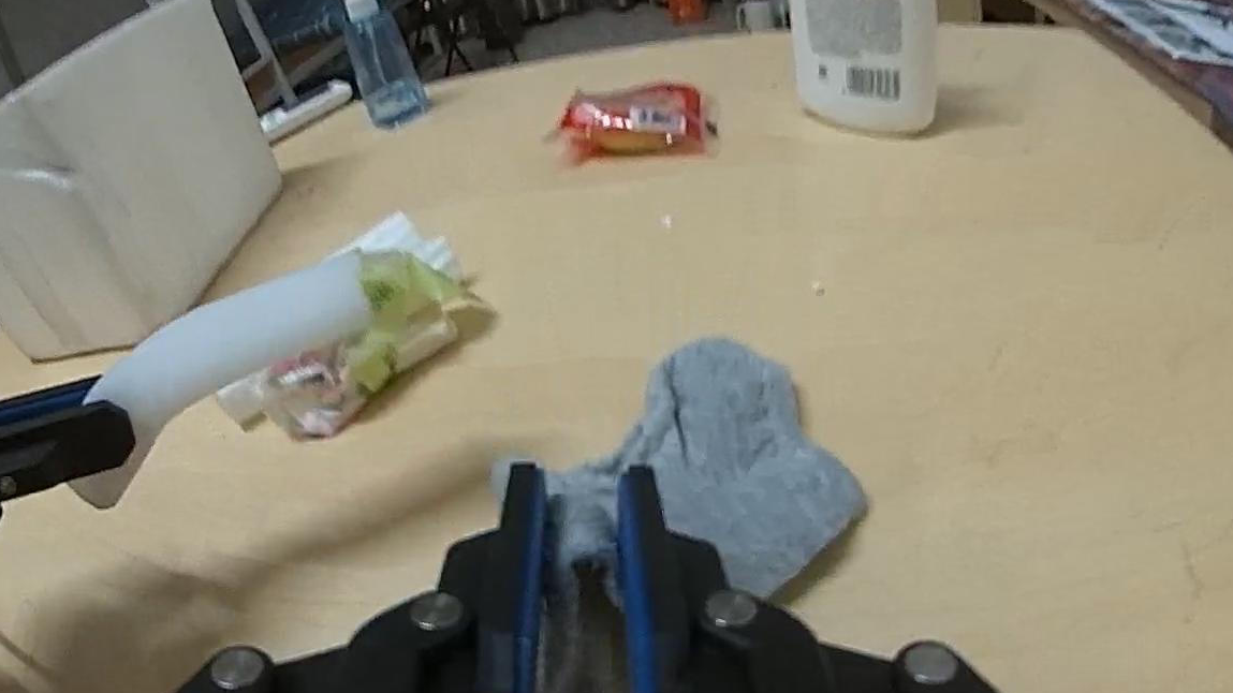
To move the white foam box at pixel (98, 196) closer to the middle of the picture, which way would it have to go, right or left?
A. right B. left
A
In the OpenGL convention, where the camera looks down the negative z axis, which object has a z value nearer to zero, the grey sock at pixel (742, 482) or the red snack packet at pixel (646, 118)?
A. the red snack packet B. the grey sock
B
